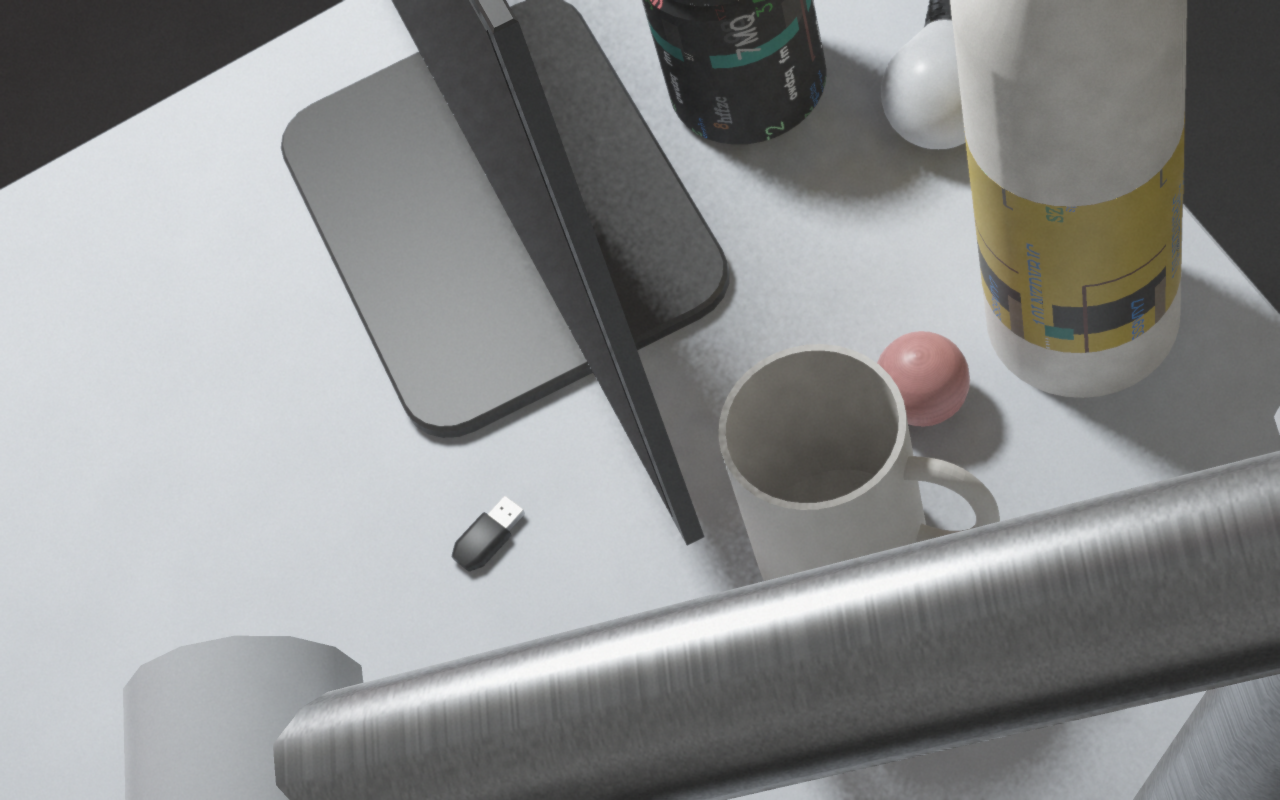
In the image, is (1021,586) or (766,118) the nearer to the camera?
(1021,586)

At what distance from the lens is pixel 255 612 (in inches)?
43.50

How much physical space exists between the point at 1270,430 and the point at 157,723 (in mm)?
621

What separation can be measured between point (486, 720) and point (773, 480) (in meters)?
0.520

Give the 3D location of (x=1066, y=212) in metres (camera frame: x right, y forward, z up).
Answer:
(0.170, 0.953, 0.075)

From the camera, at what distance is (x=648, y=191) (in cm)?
116.9

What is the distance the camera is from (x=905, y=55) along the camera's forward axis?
1.130 metres

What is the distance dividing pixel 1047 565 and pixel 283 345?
0.710 meters

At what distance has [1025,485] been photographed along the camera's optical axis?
1.065 metres

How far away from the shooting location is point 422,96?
1.224m

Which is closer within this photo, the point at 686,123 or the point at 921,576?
the point at 921,576

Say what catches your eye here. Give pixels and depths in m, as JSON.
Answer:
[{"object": "ball", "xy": [927, 376], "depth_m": 1.055}, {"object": "mug", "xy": [827, 452], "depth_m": 1.067}]

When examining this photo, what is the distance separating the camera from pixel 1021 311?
1.036 meters

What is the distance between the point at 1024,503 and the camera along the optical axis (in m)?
1.061

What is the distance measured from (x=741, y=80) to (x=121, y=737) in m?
0.418

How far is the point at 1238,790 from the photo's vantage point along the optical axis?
59.9 centimetres

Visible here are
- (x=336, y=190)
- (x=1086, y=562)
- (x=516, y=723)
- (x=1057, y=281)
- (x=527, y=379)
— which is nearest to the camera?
(x=1086, y=562)

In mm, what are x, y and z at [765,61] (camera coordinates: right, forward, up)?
(59, 1125, 159)
